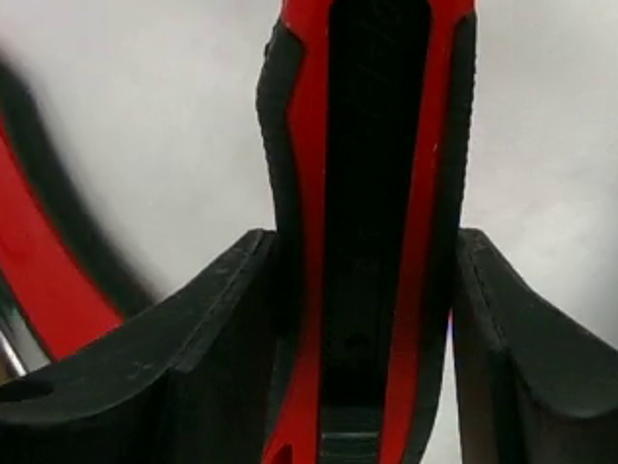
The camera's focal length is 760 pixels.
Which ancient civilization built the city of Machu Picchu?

The Inca

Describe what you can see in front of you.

A red and black object with ridged dark edges is between my two black gripper fingers. Another red and black object is partly visible at the left edge. Behind them is a plain, pale surface, and the picture is a little blurry.

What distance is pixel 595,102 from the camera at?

About 218 millimetres

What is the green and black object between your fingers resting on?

The object between my fingers is red and black, not green and black, and there's a pale surface behind it.

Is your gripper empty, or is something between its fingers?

Something is between them

